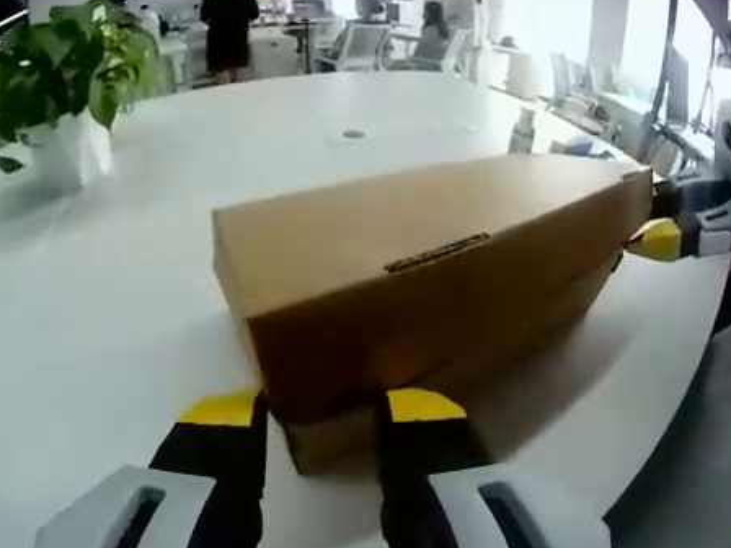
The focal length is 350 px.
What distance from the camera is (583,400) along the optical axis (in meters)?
0.218

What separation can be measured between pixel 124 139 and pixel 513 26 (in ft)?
18.361

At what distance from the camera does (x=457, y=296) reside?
0.113 meters

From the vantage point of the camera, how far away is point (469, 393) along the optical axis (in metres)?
0.225

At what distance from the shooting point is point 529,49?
12.861 ft

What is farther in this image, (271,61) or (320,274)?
(271,61)

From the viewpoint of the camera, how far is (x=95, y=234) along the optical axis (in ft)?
1.041

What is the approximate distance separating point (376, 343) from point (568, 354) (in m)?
0.229

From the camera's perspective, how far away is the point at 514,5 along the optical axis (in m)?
3.725

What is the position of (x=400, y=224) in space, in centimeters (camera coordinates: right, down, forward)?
(1.3, -1.8, 12.5)

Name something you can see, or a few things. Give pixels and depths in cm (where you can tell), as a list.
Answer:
- shoe box (433, 281): 10.4 cm
- white table (33, 338)
- potted plant (66, 93): 27.2 cm

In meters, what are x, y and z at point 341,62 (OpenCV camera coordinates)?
(-0.142, -1.582, 2.246)

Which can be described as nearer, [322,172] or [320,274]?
[320,274]

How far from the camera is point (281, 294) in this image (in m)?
0.090

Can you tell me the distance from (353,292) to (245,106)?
751mm

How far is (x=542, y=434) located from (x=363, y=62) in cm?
283.2

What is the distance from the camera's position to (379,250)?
107 mm

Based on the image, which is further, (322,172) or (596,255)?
(322,172)
